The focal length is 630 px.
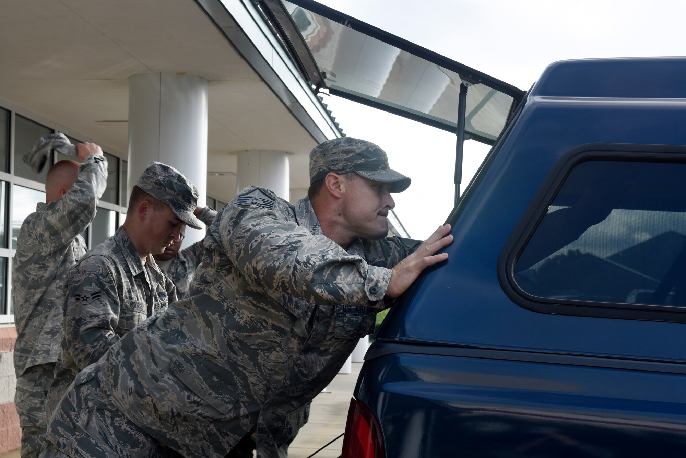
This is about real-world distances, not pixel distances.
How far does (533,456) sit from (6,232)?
23.4ft

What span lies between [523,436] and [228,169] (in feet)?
34.2

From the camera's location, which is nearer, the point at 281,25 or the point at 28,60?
the point at 281,25

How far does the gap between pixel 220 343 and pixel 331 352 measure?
0.34 m

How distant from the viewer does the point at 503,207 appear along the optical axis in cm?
141

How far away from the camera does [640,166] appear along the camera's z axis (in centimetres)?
140

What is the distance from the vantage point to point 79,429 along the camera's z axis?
1.97 meters

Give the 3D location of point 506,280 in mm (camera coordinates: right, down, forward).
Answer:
(350, 111, 1354)

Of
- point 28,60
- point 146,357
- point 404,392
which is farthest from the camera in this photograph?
point 28,60

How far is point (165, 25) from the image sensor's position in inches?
198

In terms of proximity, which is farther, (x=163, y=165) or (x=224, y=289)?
(x=163, y=165)

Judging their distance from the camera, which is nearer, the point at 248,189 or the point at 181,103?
the point at 248,189

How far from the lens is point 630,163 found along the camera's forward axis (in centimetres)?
140

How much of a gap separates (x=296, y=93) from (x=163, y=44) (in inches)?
83.8

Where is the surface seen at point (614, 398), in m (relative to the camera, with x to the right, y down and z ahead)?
(0.53, 0.33, 1.22)

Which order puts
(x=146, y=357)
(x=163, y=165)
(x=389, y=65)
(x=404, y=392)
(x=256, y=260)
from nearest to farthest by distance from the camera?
(x=404, y=392) → (x=256, y=260) → (x=146, y=357) → (x=389, y=65) → (x=163, y=165)

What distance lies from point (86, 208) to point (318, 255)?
89.4 inches

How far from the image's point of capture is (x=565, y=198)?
1409 millimetres

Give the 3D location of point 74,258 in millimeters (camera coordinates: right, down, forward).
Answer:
(-1581, 174, 3721)

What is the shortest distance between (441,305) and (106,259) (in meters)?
1.75

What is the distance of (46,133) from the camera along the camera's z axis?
7.62 m

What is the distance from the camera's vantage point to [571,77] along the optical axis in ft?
5.07

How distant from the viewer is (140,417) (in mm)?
1941
